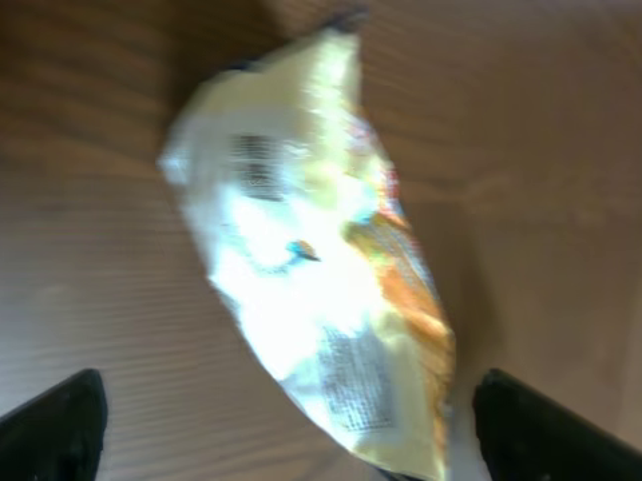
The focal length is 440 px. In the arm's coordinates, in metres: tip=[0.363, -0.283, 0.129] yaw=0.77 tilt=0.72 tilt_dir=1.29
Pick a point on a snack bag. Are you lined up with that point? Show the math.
Snack bag: at (278, 169)
Spot straight below the gripper: (109, 285)
Gap right in the image ≈ 0.046 m
Gap up in the image ≈ 0.053 m
Image right, in the arm's axes = (cos(yaw), sin(yaw)) = (cos(0.77), sin(0.77)) = (0.718, 0.696)
Image up, in the arm's axes = (-sin(yaw), cos(yaw)) = (-0.696, 0.718)
Move = gap right * image right + gap up * image up = 0.046 * (0.718, 0.696) + 0.053 * (-0.696, 0.718) = (-0.004, 0.070) m
New position = tip + move = (0.363, -0.283) + (-0.004, 0.070) = (0.359, -0.213) m
Length of the move = sqrt((-0.004)^2 + 0.070^2) = 0.070 m
Lined up (within 0.02 m)? 0.070 >= 0.02, so no
